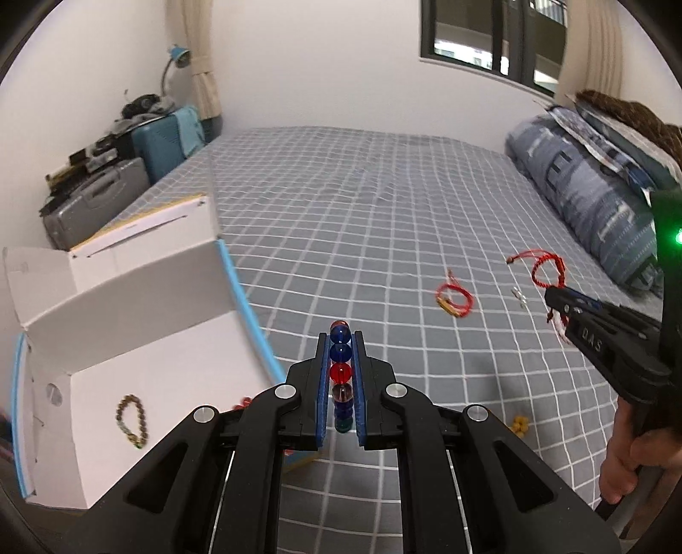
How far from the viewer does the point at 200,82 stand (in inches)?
32.08

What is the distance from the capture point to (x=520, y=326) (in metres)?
0.328

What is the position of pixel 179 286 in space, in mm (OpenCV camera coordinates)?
(-189, 7, 269)

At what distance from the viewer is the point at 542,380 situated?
25.6cm

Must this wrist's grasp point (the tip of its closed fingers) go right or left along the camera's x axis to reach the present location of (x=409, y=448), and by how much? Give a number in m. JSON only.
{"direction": "right", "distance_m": 0.017}

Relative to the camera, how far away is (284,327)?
1.076 feet

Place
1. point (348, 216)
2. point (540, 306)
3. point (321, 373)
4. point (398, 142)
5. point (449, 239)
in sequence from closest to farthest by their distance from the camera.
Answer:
point (321, 373) < point (540, 306) < point (449, 239) < point (348, 216) < point (398, 142)

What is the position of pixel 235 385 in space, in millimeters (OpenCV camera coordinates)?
(-117, 119, 264)

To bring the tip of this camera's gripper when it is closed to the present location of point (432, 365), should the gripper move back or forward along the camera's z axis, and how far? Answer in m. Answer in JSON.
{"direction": "forward", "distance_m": 0.159}

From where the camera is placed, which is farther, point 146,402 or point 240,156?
point 240,156

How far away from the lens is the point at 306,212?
57.7 centimetres

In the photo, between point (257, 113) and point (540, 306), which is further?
point (257, 113)

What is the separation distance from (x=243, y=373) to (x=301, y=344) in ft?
0.264

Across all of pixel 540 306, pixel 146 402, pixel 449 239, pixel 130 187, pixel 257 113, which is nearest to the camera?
pixel 146 402

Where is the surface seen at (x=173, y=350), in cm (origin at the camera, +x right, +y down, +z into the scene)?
(-21.6, 9.3, 28.4)

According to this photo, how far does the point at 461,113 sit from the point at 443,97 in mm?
108

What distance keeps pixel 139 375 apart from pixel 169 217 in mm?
304

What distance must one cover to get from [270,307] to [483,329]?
11.91 inches

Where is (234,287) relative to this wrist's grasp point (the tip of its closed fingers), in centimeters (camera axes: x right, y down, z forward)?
(-9.2, -2.8, 8.8)

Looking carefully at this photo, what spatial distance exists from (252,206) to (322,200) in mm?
175

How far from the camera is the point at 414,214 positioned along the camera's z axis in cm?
59.0

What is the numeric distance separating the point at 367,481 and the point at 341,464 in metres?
0.031

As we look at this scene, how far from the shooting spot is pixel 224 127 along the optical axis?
1.101 meters

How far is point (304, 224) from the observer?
53.5cm

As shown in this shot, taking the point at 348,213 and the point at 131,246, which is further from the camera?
the point at 348,213

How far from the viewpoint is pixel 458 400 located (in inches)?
9.94

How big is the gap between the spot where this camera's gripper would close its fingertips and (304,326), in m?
0.206
